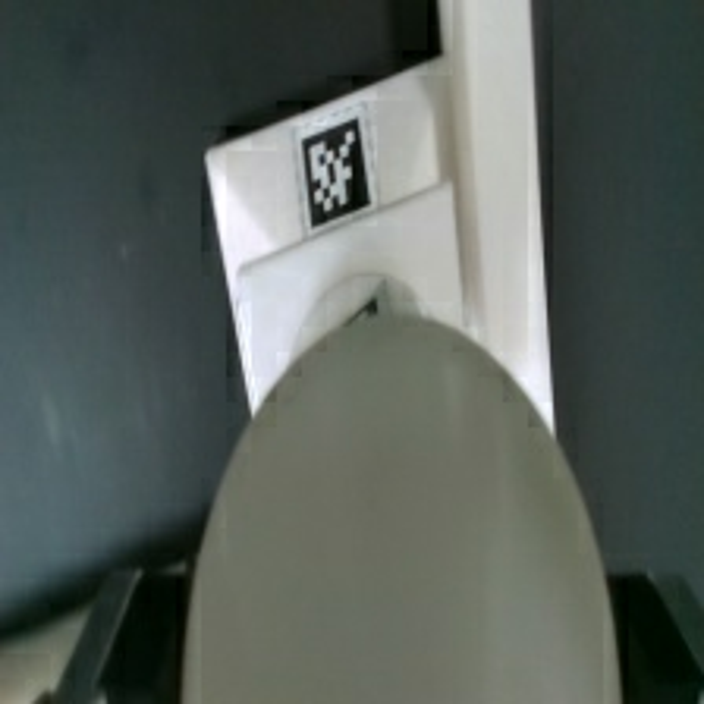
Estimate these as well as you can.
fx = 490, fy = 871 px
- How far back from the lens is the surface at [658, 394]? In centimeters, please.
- 21 cm.
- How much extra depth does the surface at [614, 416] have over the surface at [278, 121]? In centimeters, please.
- 3 cm.
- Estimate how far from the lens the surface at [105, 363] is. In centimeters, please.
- 19 cm.
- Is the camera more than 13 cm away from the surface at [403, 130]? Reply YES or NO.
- YES.
